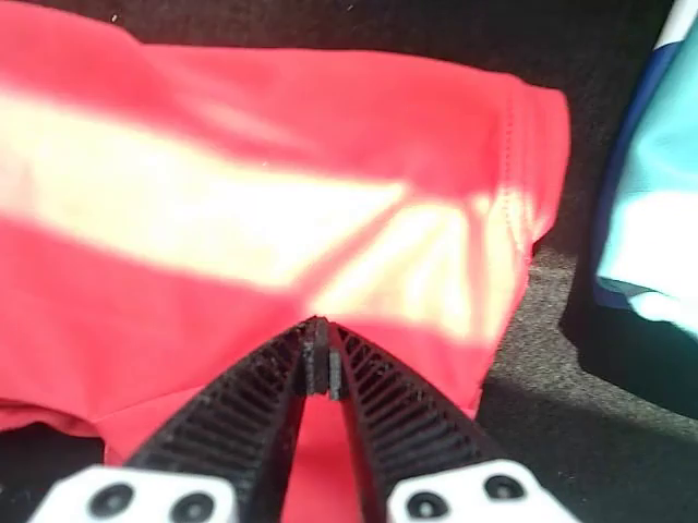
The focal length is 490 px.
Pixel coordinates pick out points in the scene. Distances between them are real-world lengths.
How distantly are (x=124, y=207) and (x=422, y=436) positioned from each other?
0.495ft

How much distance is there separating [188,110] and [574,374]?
0.19m

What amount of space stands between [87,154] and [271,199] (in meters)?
0.07

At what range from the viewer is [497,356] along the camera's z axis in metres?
0.21

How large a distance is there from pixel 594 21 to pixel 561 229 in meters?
0.09

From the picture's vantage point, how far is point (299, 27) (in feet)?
0.65

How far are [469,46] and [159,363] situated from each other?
6.78 inches

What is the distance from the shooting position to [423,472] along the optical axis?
0.08 metres

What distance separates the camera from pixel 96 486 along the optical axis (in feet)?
0.24

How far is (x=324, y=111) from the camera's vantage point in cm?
19.4

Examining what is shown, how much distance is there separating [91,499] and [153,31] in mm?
182

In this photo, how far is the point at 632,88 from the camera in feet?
0.66

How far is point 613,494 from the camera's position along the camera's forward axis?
0.21 metres

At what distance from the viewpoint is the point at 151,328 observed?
18.5cm

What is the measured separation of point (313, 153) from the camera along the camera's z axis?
0.19 metres

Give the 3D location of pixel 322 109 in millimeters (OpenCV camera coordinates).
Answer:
(-9, -57, 194)

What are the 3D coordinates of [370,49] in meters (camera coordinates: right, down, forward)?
(0.010, -0.083, 0.200)

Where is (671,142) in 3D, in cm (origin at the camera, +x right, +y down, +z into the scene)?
(11.3, -3.9, 17.2)
